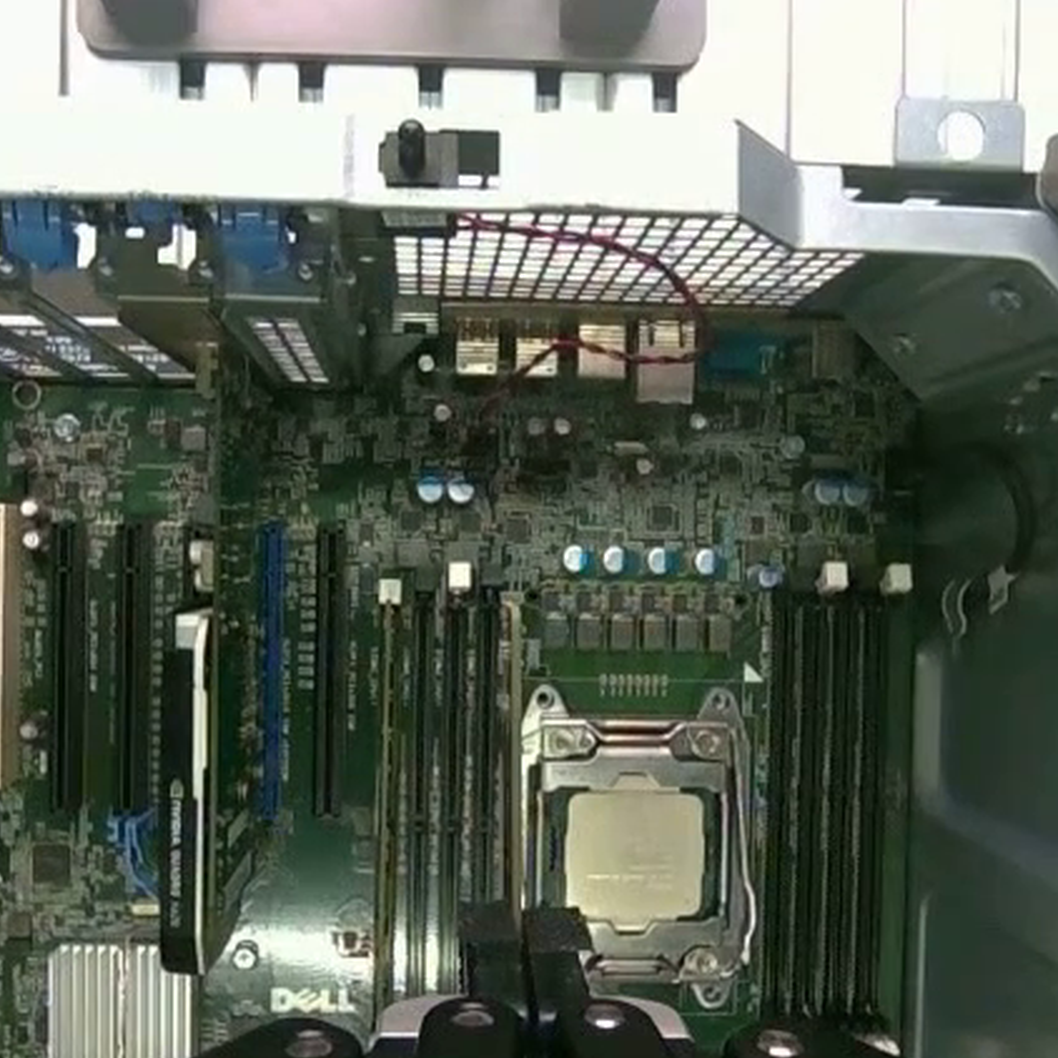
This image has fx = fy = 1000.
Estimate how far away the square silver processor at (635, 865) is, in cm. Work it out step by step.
True size ≈ 4.4 cm
Edges: (635, 788), (635, 928)
Apparent size = 928 - 788 = 140 px
Distance = focal length × true size / apparent size = 1000 × 4.4 / 140 = 31.4 cm
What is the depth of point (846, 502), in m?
0.315
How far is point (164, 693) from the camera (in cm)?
24.4
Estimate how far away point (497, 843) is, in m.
0.313
